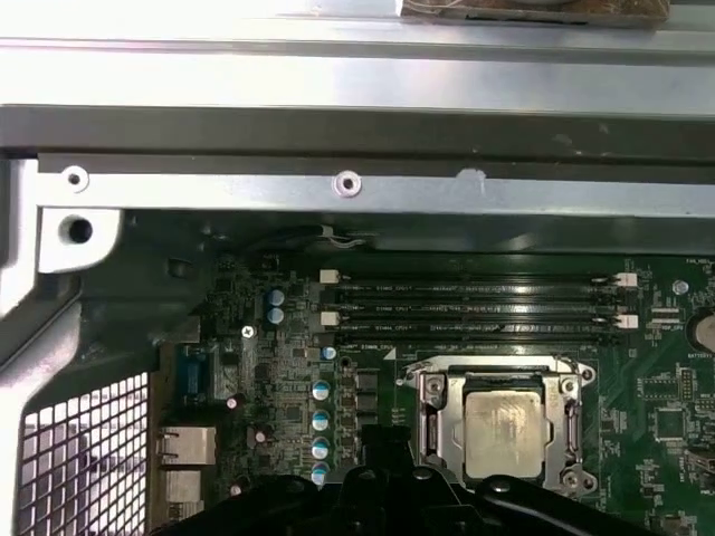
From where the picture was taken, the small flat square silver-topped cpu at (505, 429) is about 220 millimeters away.
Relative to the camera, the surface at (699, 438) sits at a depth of 231 millimeters.
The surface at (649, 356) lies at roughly 232 millimeters from the camera.
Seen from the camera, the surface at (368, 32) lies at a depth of 263 millimeters.
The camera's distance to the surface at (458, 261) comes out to 229 millimeters.
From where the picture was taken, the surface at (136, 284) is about 121 millimeters away.
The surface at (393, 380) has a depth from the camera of 227 millimeters.
